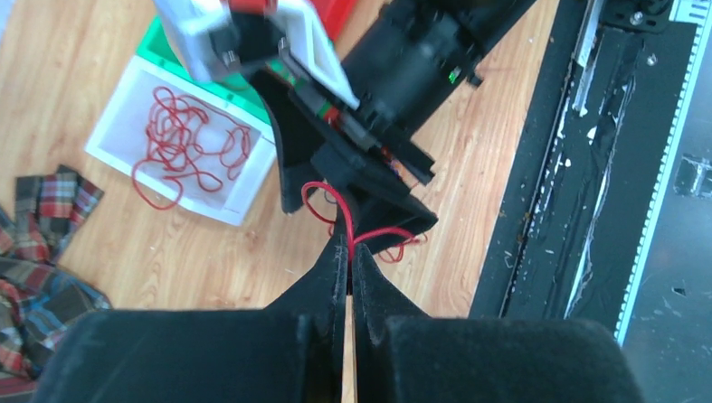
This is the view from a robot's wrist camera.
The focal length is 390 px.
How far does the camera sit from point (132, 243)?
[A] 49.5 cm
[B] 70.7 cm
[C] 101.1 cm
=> [A] 49.5 cm
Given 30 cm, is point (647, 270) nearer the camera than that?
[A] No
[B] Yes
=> [A] No
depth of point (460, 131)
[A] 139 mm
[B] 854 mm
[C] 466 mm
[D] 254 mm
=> [C] 466 mm
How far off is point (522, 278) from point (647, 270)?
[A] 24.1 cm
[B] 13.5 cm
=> [B] 13.5 cm
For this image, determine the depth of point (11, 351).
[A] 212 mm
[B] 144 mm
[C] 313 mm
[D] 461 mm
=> [D] 461 mm
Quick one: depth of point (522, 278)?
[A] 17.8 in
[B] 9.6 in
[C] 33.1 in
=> [A] 17.8 in
